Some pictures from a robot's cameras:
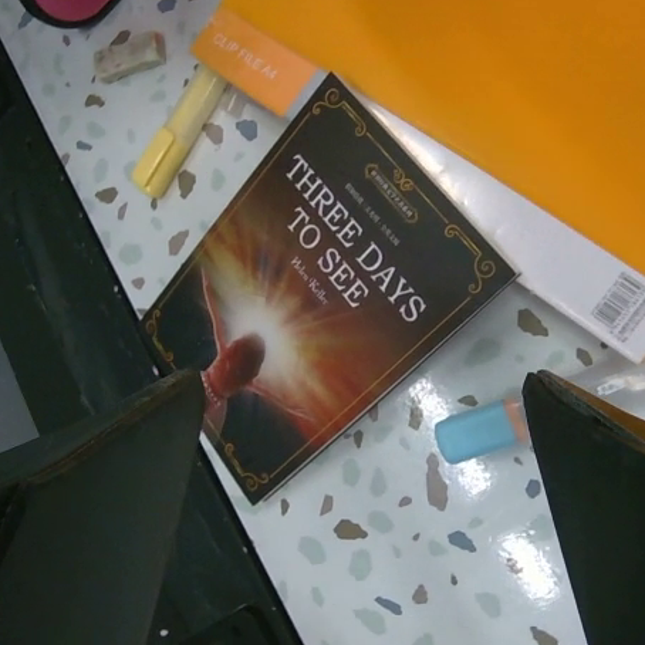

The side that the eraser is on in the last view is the left.
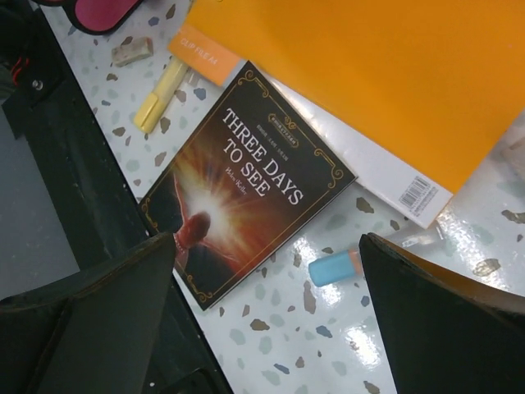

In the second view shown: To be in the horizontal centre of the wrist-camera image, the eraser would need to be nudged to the right.
